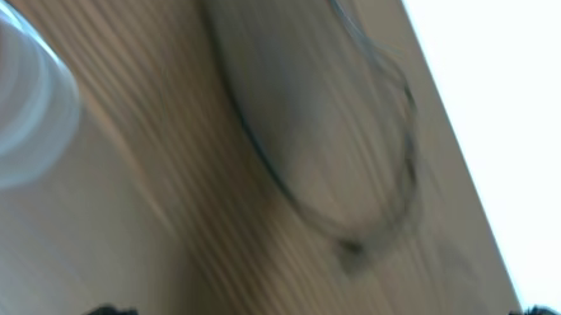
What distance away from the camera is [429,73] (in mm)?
491

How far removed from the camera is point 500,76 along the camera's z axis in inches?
17.06

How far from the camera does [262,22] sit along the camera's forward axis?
14.75 inches

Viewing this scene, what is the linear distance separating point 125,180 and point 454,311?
426 millimetres

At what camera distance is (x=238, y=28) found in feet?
1.189

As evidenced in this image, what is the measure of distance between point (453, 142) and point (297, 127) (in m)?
0.240

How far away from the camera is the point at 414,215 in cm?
46.7

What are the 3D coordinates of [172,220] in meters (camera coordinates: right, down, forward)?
(-0.081, 0.048, 0.323)

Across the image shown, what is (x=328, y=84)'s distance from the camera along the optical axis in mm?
410

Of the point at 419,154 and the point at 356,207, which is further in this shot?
the point at 419,154

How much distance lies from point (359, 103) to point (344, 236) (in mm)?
139

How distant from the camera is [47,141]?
28.5 cm

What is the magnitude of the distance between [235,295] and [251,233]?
0.175ft

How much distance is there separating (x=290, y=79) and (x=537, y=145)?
290mm

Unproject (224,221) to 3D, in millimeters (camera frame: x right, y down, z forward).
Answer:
(-45, 53, 344)

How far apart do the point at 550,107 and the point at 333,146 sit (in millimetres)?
234

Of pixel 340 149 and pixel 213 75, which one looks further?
pixel 340 149

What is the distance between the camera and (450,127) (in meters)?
0.510

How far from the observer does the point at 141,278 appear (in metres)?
0.308

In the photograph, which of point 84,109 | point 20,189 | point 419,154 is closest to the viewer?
point 20,189

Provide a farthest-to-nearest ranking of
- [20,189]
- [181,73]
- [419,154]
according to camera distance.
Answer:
[419,154], [181,73], [20,189]

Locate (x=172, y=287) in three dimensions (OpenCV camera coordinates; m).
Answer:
(-0.082, 0.100, 0.319)

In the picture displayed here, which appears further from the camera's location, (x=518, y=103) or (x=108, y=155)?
(x=518, y=103)
